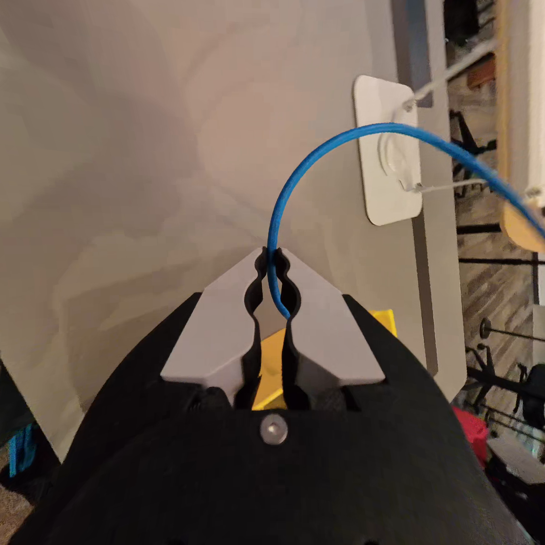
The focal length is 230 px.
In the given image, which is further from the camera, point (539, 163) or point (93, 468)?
point (539, 163)

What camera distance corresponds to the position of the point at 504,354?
3.04 meters

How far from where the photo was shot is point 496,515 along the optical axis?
4.2 cm

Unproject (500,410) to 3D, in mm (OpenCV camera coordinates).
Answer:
(3040, 1833, 3048)

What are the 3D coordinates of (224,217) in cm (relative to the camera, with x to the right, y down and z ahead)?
(-5.3, -6.1, 25.3)

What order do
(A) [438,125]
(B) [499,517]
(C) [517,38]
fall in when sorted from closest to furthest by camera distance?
(B) [499,517] < (C) [517,38] < (A) [438,125]

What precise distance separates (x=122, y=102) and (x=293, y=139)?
18.5cm

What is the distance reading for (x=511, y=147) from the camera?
0.25 metres

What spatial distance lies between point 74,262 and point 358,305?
223 mm

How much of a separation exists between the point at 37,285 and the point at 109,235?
6.3 centimetres

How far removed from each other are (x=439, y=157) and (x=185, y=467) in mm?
639

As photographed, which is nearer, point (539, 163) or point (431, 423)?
point (431, 423)

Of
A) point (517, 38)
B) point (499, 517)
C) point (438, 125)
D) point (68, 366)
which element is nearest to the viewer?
point (499, 517)

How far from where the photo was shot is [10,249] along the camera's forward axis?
17.0 centimetres

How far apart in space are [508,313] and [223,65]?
425.5 centimetres

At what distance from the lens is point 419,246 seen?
46.5 centimetres

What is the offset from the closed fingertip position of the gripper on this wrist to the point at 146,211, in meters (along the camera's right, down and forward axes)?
(-0.118, -0.043, 0.062)

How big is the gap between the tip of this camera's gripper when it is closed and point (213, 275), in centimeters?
12.0

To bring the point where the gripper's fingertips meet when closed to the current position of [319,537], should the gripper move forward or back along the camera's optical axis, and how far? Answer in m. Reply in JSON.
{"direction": "back", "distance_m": 0.116}

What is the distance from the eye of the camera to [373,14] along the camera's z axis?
35.2 cm

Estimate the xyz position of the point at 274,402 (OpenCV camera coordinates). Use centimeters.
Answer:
(0.2, 17.1, 30.0)

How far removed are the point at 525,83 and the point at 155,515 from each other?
39.6cm

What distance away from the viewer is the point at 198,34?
0.744 feet

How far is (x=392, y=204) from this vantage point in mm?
404

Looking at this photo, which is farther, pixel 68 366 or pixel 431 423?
pixel 68 366

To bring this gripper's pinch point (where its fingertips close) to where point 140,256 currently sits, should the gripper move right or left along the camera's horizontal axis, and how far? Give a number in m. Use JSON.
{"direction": "left", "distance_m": 0.124}

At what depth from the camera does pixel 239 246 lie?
0.27 m
